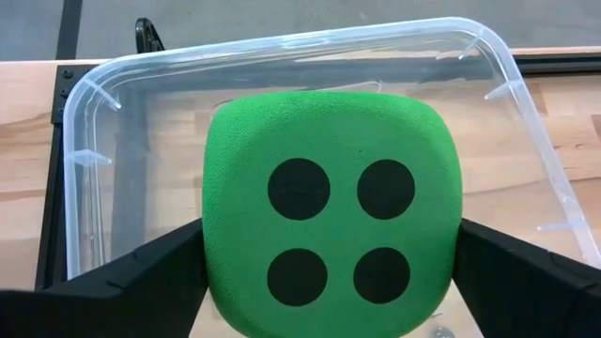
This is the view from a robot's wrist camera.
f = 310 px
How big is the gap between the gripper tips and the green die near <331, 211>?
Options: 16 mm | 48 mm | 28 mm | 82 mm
28 mm
